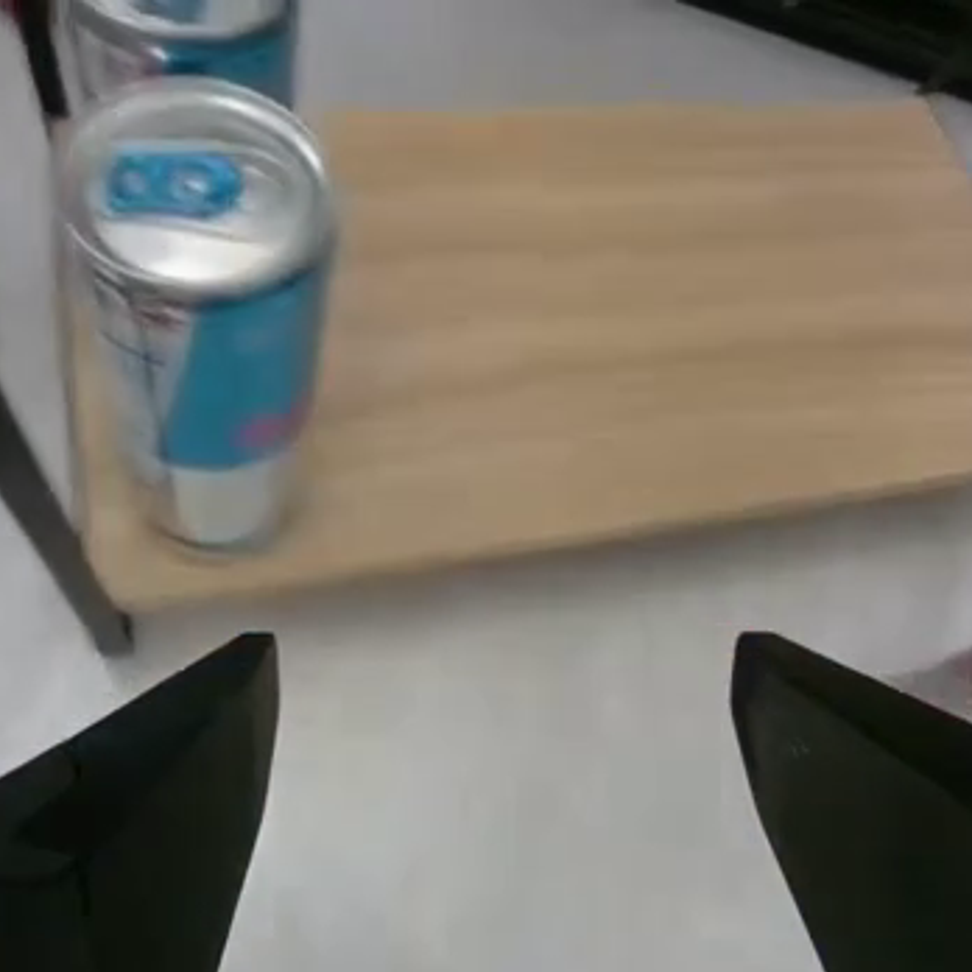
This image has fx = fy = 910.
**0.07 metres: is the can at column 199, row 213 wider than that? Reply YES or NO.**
NO

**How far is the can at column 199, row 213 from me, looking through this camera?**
Close to 0.168 metres.

